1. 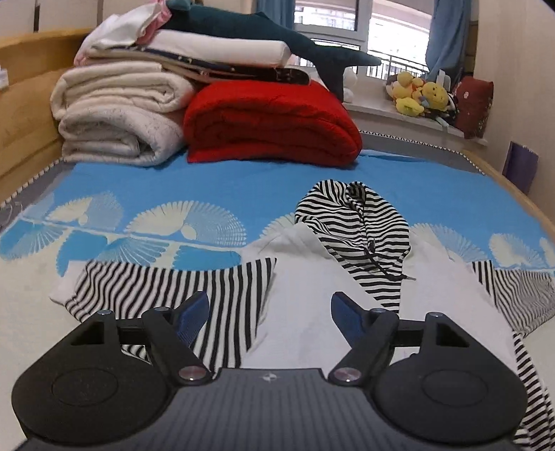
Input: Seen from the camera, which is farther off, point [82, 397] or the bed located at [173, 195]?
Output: That's the bed located at [173, 195].
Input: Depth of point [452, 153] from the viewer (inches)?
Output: Roughly 48.6 in.
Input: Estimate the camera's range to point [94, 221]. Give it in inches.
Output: Close to 21.1 in.
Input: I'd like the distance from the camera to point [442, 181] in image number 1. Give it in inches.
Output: Close to 34.3 in.
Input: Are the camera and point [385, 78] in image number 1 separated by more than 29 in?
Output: yes
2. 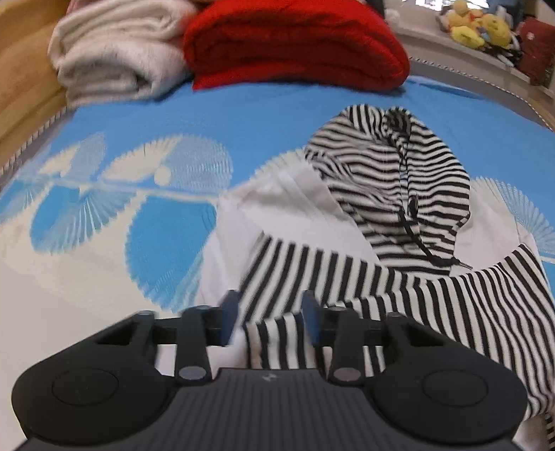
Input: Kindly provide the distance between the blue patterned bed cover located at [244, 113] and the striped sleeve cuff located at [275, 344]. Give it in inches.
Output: Roughly 18.2 in.
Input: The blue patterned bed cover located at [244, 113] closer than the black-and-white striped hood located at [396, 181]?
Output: no
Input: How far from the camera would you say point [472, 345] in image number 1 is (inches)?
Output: Estimated at 2.5 in.
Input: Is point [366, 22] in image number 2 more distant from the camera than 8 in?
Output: yes
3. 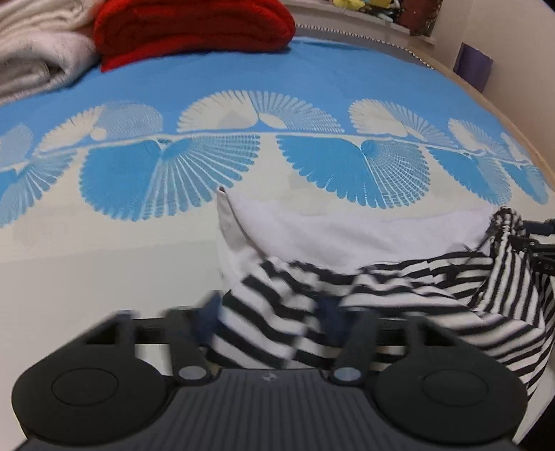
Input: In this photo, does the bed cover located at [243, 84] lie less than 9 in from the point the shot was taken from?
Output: no
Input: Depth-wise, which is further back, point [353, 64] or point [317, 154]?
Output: Point [353, 64], I'd say.
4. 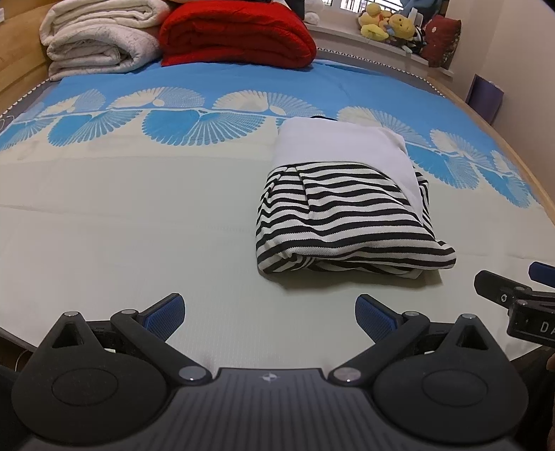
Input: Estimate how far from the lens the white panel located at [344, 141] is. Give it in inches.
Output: About 14.8 in.
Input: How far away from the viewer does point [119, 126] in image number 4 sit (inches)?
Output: Approximately 19.5 in.
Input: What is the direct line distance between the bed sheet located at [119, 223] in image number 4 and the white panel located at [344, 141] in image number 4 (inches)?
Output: Straight line: 13.7 in.
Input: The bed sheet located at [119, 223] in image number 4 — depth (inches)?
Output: Estimated at 12.9 in.
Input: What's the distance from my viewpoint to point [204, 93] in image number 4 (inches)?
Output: Roughly 25.1 in.
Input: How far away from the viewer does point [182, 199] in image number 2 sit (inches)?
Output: 14.2 in from the camera.
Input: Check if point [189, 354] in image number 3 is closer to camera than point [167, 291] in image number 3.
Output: yes
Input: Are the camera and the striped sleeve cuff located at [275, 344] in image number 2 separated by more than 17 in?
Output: no
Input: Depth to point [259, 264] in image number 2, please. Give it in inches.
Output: Depth: 10.8 in.
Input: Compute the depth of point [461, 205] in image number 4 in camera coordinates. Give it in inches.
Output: 18.4 in from the camera.
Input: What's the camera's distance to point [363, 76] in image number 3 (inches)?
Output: 25.3 in.
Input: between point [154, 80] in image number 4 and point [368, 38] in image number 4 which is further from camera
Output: Point [368, 38] in image number 4.
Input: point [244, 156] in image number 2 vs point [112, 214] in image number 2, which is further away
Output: Point [244, 156] in image number 2 is farther.
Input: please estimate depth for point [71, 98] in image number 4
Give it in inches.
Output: It's 23.7 in away.
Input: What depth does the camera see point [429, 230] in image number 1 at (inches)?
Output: Its depth is about 23.6 in.
